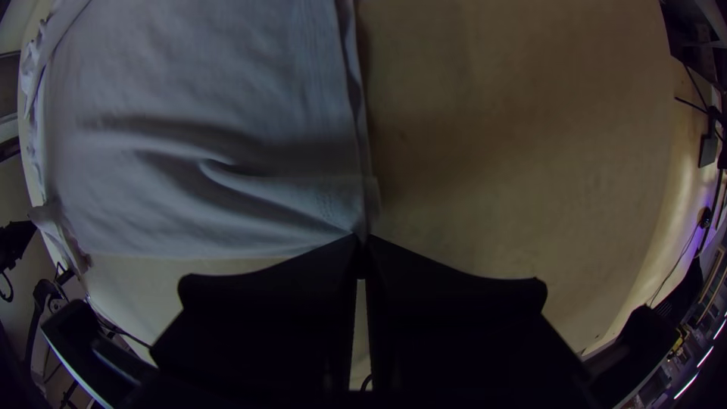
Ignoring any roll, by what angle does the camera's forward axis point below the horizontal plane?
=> 66°
